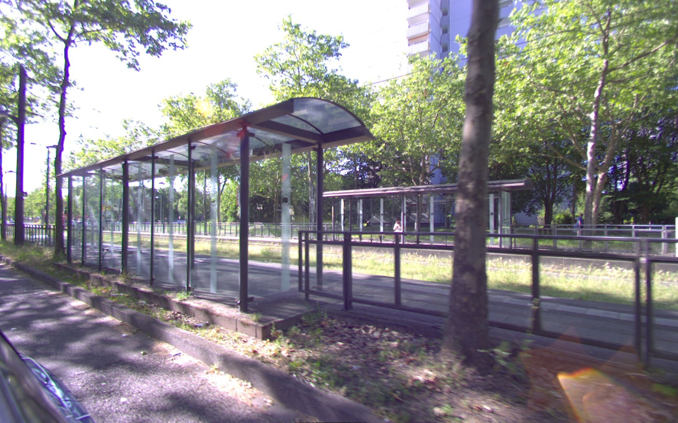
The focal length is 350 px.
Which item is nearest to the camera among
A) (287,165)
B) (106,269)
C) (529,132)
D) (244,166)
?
(244,166)

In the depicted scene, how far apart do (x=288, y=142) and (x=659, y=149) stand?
27.7 metres

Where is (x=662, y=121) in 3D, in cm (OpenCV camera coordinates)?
(2411, -631, 2580)

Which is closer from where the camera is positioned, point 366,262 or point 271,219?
point 366,262

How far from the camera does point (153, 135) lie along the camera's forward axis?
3591 cm

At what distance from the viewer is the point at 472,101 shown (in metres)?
2.90

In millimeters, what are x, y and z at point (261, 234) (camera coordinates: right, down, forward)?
(-4716, 1562, 22954)

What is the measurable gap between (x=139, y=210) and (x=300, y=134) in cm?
364

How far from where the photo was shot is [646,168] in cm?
2630

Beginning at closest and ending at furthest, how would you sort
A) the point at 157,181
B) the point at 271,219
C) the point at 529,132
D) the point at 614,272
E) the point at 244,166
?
the point at 244,166, the point at 157,181, the point at 614,272, the point at 529,132, the point at 271,219

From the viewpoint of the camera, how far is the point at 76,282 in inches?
299

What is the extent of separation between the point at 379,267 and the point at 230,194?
167 ft

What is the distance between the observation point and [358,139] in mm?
5359

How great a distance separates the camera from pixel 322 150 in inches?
216

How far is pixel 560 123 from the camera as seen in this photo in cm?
1965

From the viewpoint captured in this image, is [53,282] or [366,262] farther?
[366,262]

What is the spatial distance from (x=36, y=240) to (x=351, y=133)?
18318mm

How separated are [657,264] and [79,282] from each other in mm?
9397

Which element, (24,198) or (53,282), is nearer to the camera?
(53,282)

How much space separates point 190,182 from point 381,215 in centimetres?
1352

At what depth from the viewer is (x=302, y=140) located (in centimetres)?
589

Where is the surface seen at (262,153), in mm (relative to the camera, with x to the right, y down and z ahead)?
(-1343, -1028, 6605)

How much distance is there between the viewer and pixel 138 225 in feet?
21.9
